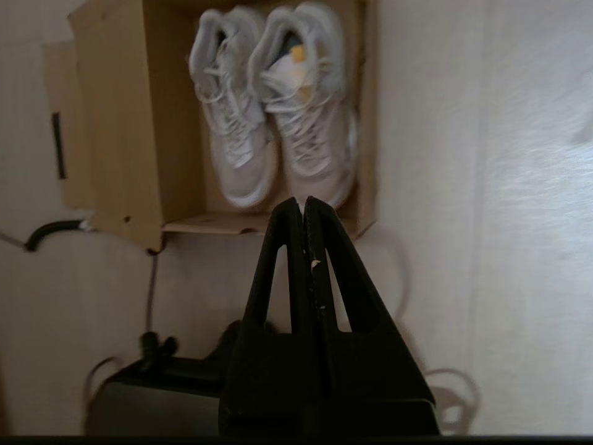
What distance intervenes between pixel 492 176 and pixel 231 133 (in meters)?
0.374

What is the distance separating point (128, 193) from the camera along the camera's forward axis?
70.5 centimetres

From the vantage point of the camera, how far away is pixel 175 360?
1.773 feet

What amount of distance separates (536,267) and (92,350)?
92.7cm

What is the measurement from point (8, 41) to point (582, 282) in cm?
115.6

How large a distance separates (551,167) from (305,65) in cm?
33.9

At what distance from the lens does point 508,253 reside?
0.559m

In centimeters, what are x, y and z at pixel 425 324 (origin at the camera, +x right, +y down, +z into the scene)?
(19.6, 15.6, 61.7)

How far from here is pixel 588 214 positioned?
0.518 m

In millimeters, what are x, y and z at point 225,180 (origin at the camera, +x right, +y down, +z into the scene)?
(-115, -68, 640)

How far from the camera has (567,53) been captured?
495mm

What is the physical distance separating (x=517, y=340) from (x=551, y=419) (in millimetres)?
123

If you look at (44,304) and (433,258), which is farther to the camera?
(44,304)

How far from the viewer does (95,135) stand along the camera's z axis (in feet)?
2.536

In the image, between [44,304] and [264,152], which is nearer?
[264,152]

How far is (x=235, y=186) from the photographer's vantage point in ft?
2.081

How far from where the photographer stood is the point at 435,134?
0.566 metres

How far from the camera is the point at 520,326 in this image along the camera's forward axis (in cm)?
57.0

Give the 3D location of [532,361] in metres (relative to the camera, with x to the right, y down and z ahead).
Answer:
(0.329, 0.195, 0.573)

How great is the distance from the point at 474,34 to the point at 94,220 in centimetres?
76.6

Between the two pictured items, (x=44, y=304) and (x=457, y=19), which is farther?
(x=44, y=304)
